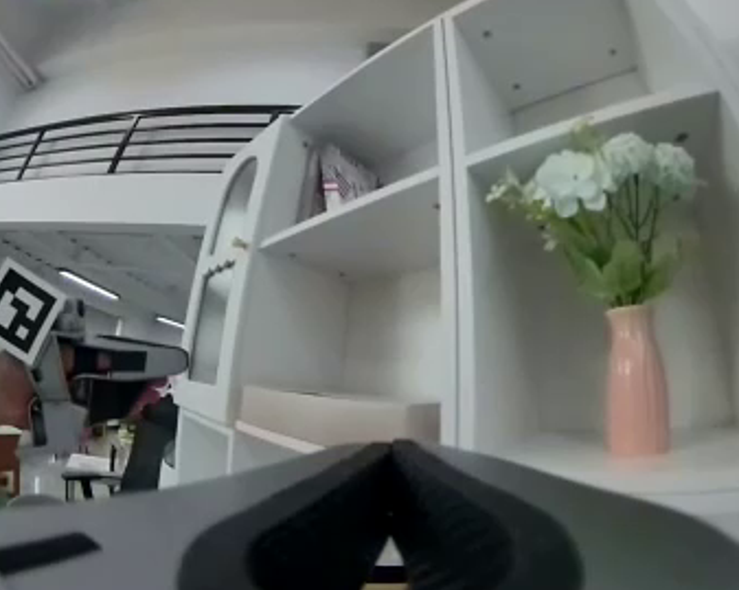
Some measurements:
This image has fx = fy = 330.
Is the pale slab at (338, 417) more than 7 in from where the picture was taken? Not visible? Then just say 'NOT_FOUND'.
yep
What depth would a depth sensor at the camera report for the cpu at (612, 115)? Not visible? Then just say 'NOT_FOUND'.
NOT_FOUND
